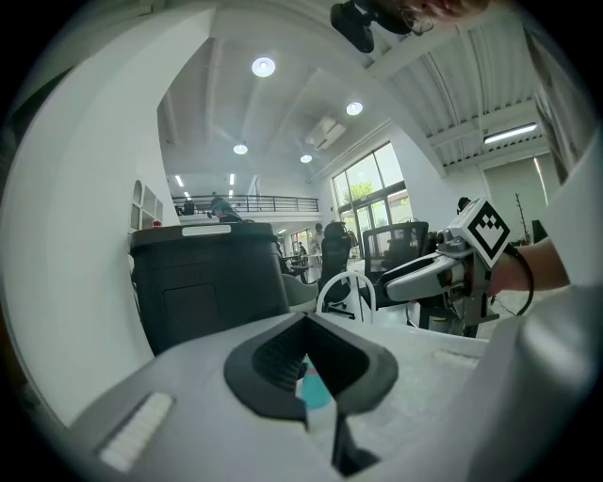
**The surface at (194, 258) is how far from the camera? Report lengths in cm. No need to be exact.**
34 cm

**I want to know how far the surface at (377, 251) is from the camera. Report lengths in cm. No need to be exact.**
92 cm

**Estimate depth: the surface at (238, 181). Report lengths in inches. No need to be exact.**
219 in

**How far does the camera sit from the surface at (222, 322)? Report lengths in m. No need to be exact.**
0.36 m

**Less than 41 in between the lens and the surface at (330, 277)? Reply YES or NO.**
NO

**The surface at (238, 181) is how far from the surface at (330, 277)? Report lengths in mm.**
6003 mm

